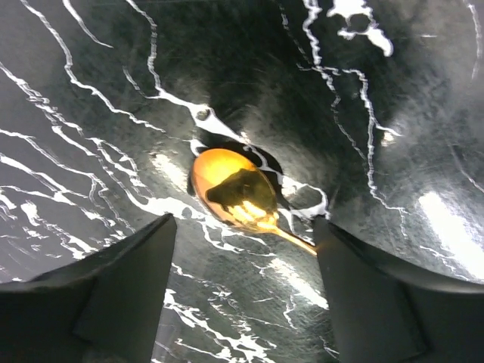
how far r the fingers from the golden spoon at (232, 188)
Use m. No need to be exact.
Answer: roughly 0.02 m
